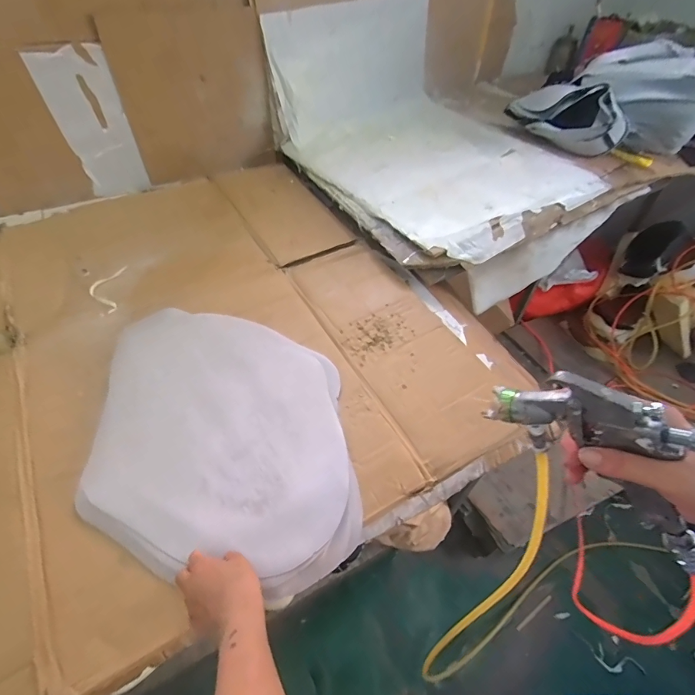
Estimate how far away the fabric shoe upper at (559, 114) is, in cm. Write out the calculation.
Endpoints: (505, 113), (625, 118)
Real size ≈ 35.3 cm
Size in pixels = √((625 − 505)² + (118 − 113)²) = 120 px
Focal length ≈ 400 px
Distance from the camera = focal length × real size ÷ size in pixels = 400 × 35.3 ÷ 120 = 117.7 cm
